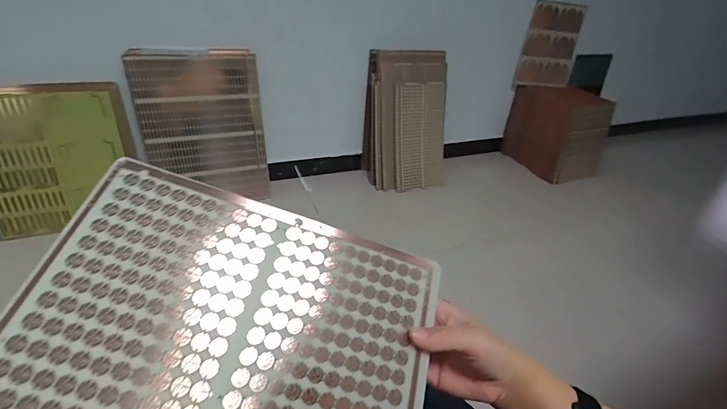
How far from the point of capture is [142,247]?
0.889 ft

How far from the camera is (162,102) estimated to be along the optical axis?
1.275 m

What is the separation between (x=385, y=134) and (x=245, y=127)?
59.4 cm

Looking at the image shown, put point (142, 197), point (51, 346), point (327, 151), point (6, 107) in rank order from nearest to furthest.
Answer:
1. point (51, 346)
2. point (142, 197)
3. point (6, 107)
4. point (327, 151)

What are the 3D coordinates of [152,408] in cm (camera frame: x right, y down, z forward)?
(-13.9, 13.5, 23.1)

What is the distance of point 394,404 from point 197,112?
1.369 m

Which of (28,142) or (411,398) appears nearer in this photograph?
(411,398)

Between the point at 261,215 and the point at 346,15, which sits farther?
the point at 346,15

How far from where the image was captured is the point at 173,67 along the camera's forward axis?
125.2cm

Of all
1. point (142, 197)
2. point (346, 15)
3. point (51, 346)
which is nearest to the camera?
point (51, 346)

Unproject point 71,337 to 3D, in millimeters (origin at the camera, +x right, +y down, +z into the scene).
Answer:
(-196, 89, 235)

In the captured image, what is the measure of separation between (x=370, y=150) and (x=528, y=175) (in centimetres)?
115.1

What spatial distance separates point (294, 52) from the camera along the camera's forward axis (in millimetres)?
2452

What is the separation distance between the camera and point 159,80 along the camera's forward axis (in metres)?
1.253

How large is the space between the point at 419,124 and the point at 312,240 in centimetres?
139.9

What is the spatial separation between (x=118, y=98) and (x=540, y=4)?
1.784 metres

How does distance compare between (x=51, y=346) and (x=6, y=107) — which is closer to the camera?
(x=51, y=346)

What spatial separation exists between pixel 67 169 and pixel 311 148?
182.3 cm

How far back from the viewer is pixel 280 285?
0.935 feet

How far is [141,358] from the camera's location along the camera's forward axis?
240 mm

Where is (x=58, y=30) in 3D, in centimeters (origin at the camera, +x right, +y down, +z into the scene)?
(-134.9, -76.9, 154.9)

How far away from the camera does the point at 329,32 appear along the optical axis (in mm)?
2302

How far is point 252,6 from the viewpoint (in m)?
2.230
